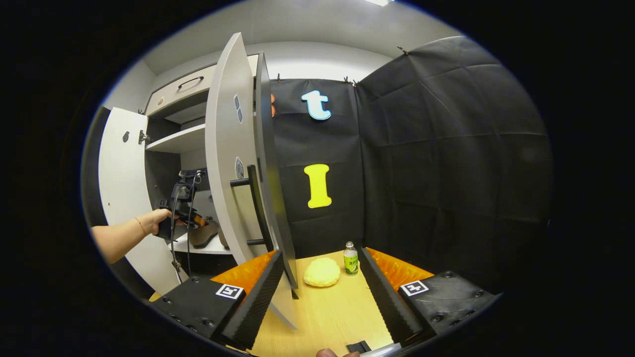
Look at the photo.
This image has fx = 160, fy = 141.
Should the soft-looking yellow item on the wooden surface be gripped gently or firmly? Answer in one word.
Gently

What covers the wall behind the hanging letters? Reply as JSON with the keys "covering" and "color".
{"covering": "fabric or sheeting", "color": "black"}

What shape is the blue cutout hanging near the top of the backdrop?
It is shaped like a lowercase letter t.

Report the depth value at the small green bottle at (x=350, y=259). Use a full sentence.
The camera depth at the small green bottle at (x=350, y=259) is 63.4 centimeters.

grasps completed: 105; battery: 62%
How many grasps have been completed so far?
So far, 105 grasps have been completed.

